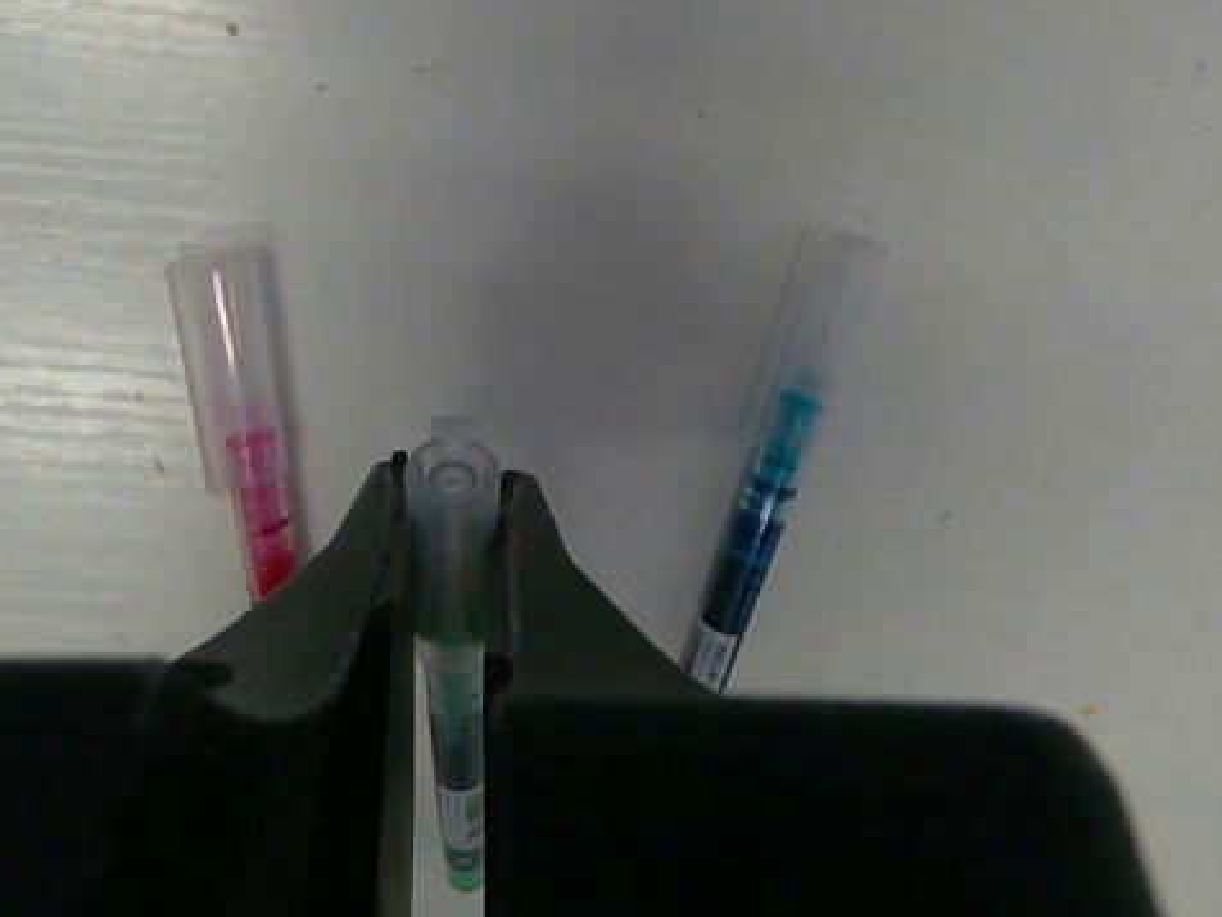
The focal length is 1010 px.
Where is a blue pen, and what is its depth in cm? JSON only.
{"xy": [835, 263], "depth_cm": 18.5}
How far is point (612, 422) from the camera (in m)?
0.189
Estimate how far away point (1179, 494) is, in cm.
21.8
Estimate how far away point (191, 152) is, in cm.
16.0
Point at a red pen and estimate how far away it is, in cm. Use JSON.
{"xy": [219, 286], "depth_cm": 16.8}
